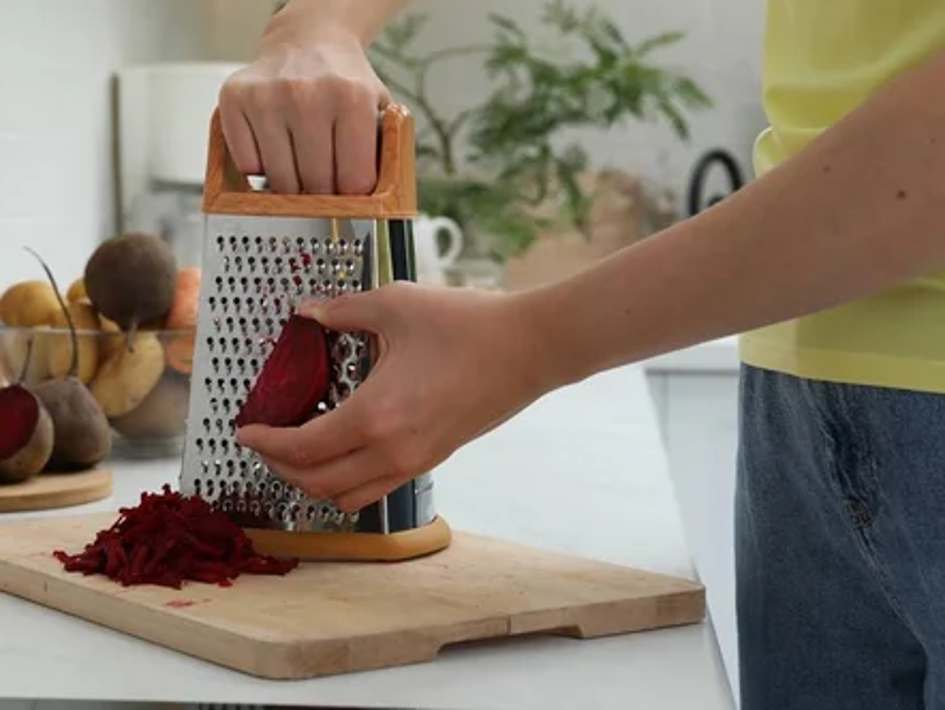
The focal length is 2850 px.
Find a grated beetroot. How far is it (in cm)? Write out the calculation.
Position in the image: (172, 546)
Edge pixels: (56, 550), (298, 561)
Size in pixels = sqrt((298 - 56)^2 + (561 - 550)^2) = 242 px
Real size: about 12.7 cm
Depth = focal length * real size / size in pixels = 2850 * 12.7 / 242 = 149.6 cm
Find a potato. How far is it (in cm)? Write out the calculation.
Position in the image: (129, 375)
Edge pixels: (103, 411), (157, 338)
Size in pixels = sqrt((157 - 103)^2 + (411 - 338)^2) = 91 px
Real size: about 6.4 cm
Depth = focal length * real size / size in pixels = 2850 * 6.4 / 91 = 200.4 cm
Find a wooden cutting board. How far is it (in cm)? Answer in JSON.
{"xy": [323, 602], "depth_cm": 143.5}
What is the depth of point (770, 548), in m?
1.538
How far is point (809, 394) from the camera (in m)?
1.481
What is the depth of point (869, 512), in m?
1.441
